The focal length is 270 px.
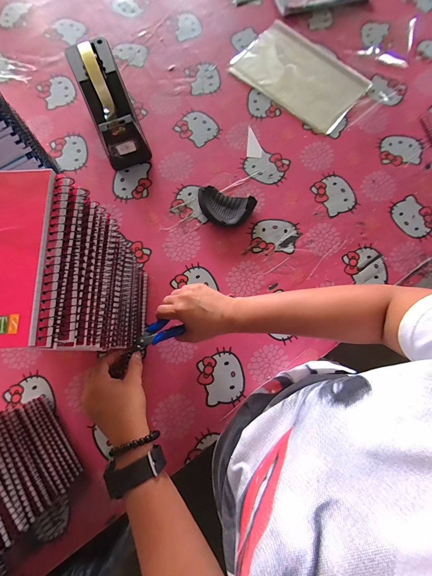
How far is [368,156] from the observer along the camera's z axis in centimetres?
53.9

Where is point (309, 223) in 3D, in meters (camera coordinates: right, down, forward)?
(0.174, -0.120, 0.508)

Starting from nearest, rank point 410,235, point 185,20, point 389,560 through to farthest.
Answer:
point 389,560
point 410,235
point 185,20

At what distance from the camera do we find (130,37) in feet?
1.957

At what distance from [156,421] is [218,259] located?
0.288m

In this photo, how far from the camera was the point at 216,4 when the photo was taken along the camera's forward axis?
2.092 ft

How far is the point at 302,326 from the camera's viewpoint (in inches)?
14.42

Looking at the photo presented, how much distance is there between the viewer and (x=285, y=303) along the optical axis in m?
0.366

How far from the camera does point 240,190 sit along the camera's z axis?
1.693 ft

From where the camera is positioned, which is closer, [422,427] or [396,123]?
[422,427]

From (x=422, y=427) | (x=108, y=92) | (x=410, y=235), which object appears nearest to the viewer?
(x=422, y=427)

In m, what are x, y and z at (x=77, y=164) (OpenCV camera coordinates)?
(-0.269, -0.239, 0.528)

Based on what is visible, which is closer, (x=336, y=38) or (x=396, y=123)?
(x=396, y=123)

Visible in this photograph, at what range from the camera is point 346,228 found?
0.506 metres

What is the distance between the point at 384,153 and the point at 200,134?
14.52 inches

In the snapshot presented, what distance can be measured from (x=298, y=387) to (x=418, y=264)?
358mm

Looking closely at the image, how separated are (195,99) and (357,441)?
0.637m

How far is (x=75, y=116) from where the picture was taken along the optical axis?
21.67 inches

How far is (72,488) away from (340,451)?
1.375ft

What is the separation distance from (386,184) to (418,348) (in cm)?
39.2

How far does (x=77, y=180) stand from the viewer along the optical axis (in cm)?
52.0

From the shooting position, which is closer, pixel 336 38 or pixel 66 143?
pixel 66 143

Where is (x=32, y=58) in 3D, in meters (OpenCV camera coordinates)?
(-0.397, -0.497, 0.588)
